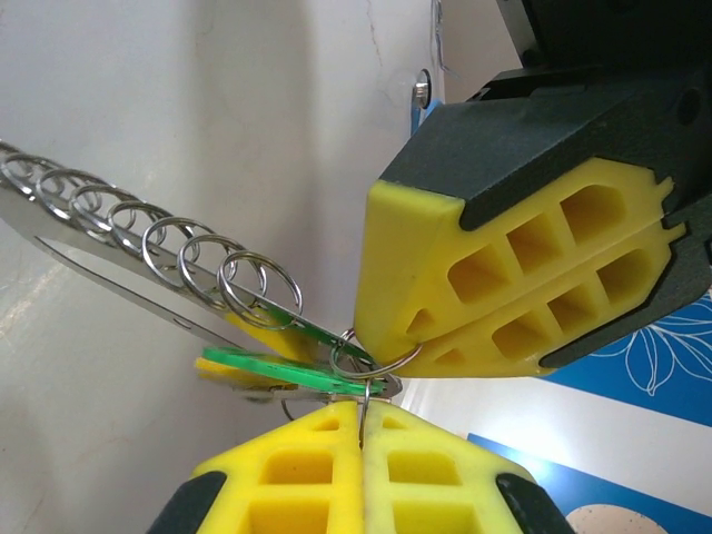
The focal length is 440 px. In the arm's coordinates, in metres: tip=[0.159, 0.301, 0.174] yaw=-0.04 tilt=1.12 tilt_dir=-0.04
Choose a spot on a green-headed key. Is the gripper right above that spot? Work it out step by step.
Green-headed key: pixel (268, 365)
Going straight down, the gripper lands at: (294, 398)
Offset right in the image: about 0.003 m
Offset up in the image: about 0.004 m
Image right, in the arm's axes = (cos(yaw), sin(yaw)) = (cos(-0.04), sin(-0.04)) = (0.999, -0.040)
Image up, in the arm's axes = (-sin(yaw), cos(yaw)) = (0.040, 0.999)
Move = offset right * image right + offset up * image up = 0.003 * (0.999, -0.040) + 0.004 * (0.040, 0.999) = (0.003, 0.004) m
Goal = tip + move = (0.159, 0.301) + (0.003, 0.004) = (0.162, 0.305) m
Length of the move = sqrt(0.003^2 + 0.004^2) = 0.005 m
Lined up (within 0.02 m)? 0.005 < 0.02, so yes
